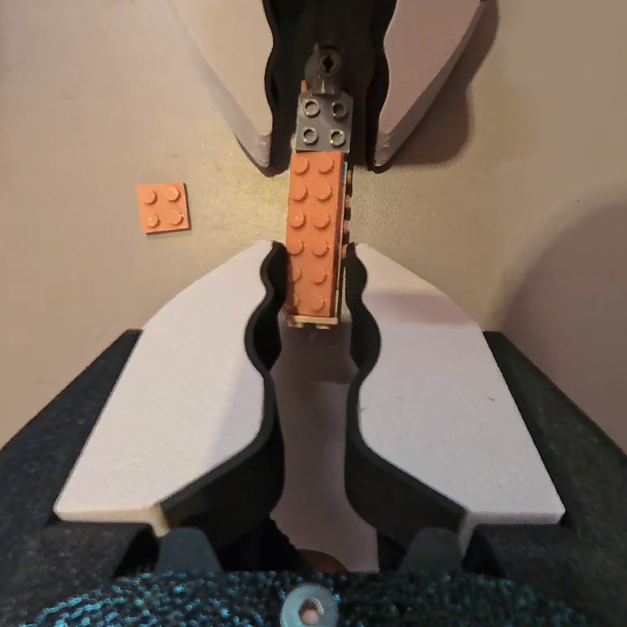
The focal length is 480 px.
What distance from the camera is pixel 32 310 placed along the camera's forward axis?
168 millimetres

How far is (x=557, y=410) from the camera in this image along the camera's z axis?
7.8cm

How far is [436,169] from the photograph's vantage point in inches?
6.42

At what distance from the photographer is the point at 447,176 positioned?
163mm

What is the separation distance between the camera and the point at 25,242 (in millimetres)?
167

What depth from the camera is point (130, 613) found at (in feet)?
0.166

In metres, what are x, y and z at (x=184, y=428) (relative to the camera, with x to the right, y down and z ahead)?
(-0.020, 0.017, 0.074)

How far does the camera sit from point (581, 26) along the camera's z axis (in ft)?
0.519

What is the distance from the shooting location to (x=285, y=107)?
0.534 ft

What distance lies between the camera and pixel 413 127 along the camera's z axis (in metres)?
0.146
